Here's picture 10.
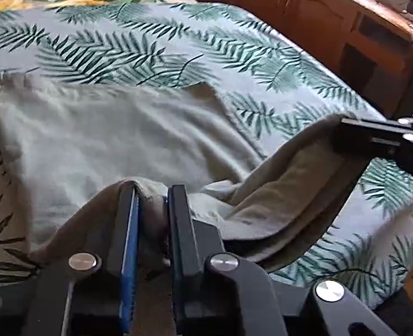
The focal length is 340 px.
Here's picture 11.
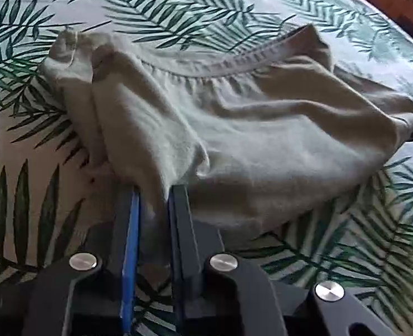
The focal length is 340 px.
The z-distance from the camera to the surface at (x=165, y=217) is 4.5 inches.
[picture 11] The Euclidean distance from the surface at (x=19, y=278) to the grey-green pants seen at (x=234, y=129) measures 4.6 inches.
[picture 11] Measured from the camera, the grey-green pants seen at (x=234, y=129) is 6.1 inches away.
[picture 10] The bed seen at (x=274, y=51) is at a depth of 19.2 inches.
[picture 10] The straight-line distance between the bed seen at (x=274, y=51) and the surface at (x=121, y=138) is 12.4 inches.
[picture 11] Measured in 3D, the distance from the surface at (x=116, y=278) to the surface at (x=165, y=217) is 1.6 inches.
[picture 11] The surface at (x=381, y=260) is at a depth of 6.9 inches.
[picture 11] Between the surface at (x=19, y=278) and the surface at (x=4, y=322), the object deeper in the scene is the surface at (x=19, y=278).
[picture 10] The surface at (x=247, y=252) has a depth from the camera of 6.3 inches.
